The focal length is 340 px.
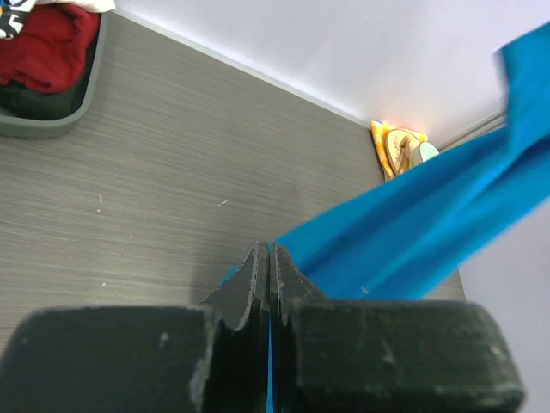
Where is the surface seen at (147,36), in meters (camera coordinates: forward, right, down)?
(0.624, -0.240, -0.321)

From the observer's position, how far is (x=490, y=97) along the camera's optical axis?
33.95 inches

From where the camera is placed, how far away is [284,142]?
0.711 meters

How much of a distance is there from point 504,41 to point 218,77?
0.614 meters

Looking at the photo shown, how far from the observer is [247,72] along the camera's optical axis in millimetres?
734

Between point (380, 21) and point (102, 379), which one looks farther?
point (380, 21)

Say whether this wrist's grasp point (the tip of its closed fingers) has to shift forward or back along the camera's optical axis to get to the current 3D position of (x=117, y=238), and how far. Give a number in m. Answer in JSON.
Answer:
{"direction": "forward", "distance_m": 0.310}

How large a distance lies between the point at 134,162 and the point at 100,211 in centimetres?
9.5

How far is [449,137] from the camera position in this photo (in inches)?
39.75

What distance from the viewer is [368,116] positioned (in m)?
0.917

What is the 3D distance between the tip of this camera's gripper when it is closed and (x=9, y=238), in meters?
0.396

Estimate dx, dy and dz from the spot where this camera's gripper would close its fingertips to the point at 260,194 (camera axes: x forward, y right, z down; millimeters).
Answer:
(473, -24, -43)

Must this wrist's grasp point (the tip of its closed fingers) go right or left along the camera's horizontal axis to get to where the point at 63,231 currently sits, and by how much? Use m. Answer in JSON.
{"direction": "left", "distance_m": 0.269}

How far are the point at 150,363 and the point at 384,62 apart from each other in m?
0.845

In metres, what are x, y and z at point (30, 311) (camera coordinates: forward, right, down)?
(0.379, -0.278, 0.117)

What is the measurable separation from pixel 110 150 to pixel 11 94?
5.15 inches

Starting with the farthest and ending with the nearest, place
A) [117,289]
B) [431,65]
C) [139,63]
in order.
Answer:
[431,65], [139,63], [117,289]

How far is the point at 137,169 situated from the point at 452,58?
2.330ft

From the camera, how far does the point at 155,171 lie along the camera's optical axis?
528 mm

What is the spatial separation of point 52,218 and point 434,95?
2.832ft

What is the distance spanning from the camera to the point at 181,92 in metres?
0.616

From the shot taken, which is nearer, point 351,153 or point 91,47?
point 91,47

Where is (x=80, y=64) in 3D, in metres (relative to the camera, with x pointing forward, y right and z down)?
(0.458, -0.268, -0.197)

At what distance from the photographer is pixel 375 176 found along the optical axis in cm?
83.8

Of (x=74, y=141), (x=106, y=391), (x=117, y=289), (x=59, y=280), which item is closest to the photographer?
(x=106, y=391)

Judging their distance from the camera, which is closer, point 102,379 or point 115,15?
point 102,379

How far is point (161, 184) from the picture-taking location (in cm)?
52.4
